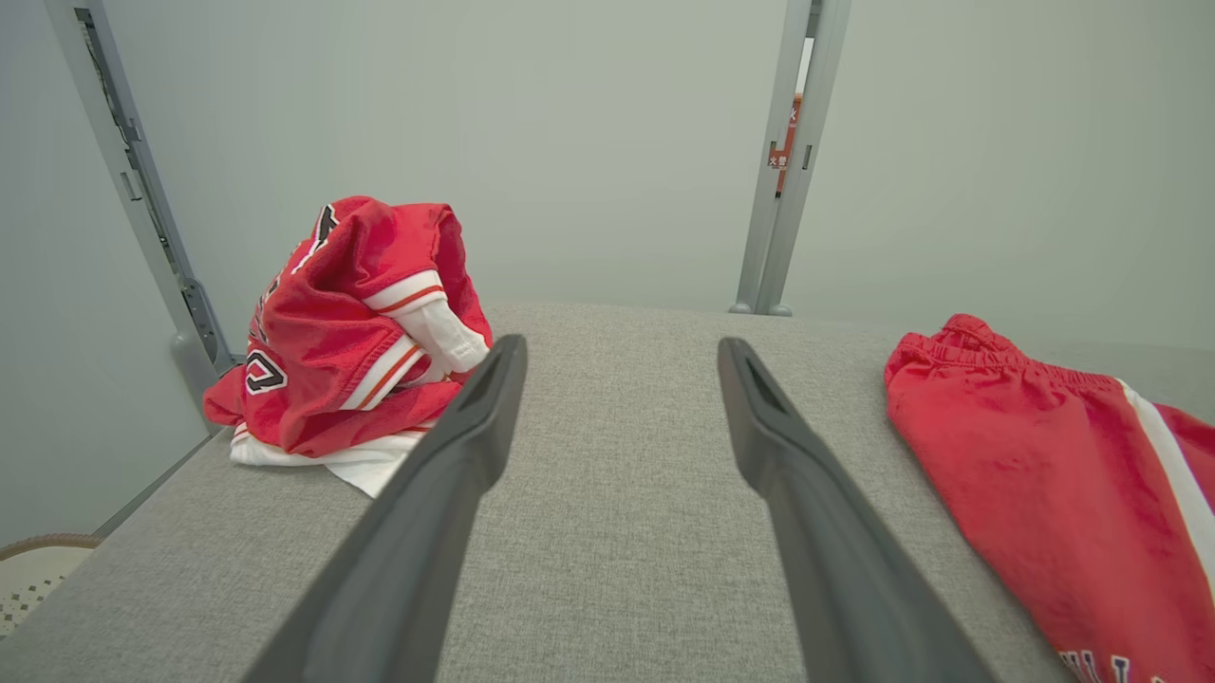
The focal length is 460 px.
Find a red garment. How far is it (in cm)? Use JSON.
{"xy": [335, 385], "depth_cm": 24.3}
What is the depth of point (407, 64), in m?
0.649
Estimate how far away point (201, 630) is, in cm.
19.4
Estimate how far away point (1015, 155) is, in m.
0.658
